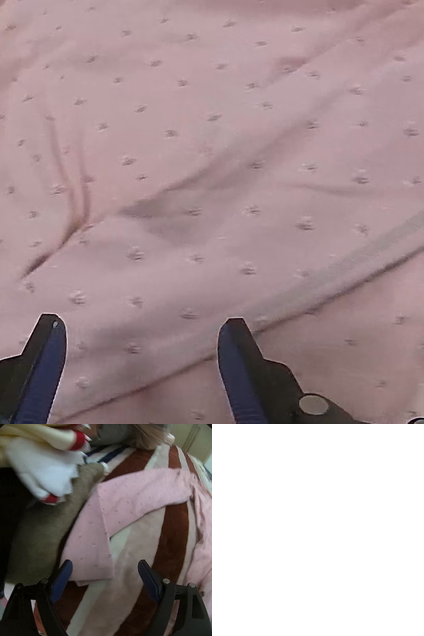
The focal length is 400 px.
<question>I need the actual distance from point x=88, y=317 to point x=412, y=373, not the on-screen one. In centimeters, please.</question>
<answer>roughly 15.5 cm</answer>
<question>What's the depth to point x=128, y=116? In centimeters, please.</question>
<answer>Roughly 21.7 cm from the viewpoint.</answer>
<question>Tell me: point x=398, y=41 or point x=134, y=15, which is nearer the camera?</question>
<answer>Pretty sure it's point x=398, y=41.</answer>
